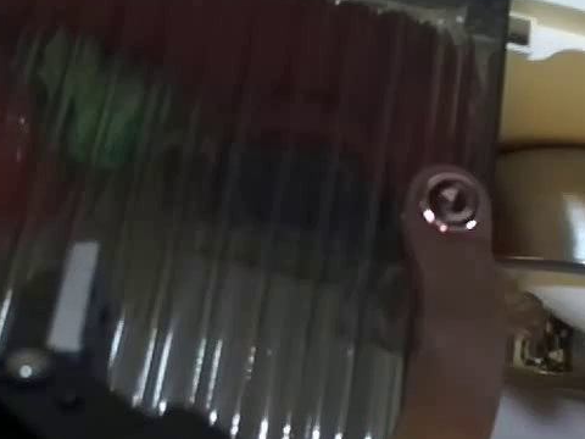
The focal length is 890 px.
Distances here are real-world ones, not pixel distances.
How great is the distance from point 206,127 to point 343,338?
62 mm

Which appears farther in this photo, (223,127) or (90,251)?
(223,127)

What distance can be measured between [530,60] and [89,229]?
145 mm

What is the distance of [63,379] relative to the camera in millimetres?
110

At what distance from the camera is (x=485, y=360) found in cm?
20.4

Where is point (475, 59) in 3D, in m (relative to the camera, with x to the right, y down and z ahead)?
(0.047, -0.042, 0.240)

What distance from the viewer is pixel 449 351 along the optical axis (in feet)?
0.673

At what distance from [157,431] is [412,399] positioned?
0.382 feet

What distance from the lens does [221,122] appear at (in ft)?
0.744

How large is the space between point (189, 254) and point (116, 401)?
0.110 metres

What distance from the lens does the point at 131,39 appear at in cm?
22.9

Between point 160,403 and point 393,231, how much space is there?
0.230ft

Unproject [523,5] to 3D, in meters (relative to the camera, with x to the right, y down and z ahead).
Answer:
(0.061, -0.058, 0.248)

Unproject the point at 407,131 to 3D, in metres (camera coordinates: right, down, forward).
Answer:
(0.029, -0.023, 0.233)

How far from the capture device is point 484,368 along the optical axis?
20.3cm

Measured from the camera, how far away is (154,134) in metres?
0.224

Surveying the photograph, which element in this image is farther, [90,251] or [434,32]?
[434,32]

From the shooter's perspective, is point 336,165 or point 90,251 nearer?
point 90,251

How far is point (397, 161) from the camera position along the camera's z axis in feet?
0.754

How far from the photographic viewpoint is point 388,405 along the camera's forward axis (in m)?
0.210

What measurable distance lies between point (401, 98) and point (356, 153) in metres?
0.020
